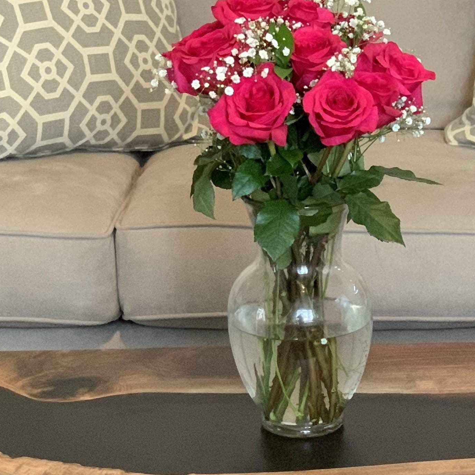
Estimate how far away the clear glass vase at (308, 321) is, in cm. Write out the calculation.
Edge pixels: (337, 208), (337, 429)
Real span ≈ 22.4 cm
Span in pixels = 429 - 208 = 221 px
Focal length ≈ 1460 px
Distance from the camera = focal length * real span / span in pixels = 1460 * 22.4 / 221 = 148.0 cm
